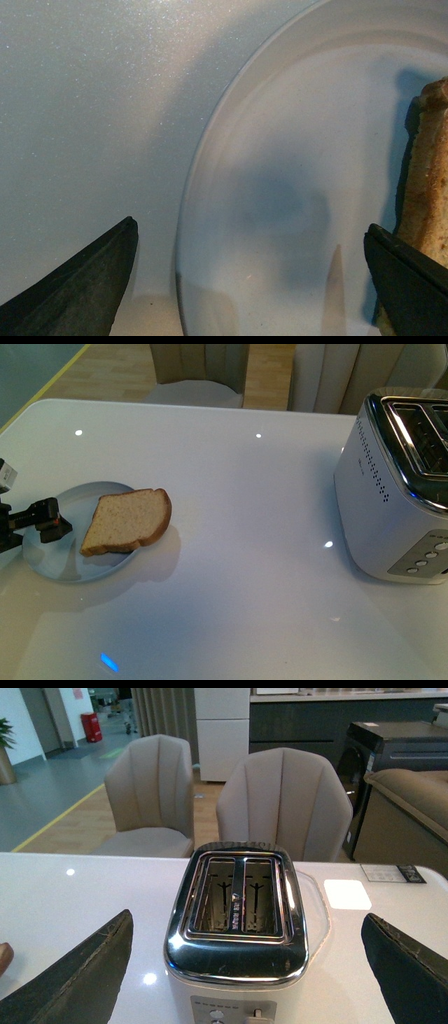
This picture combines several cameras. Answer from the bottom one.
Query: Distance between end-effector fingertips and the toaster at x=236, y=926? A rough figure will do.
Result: 21cm
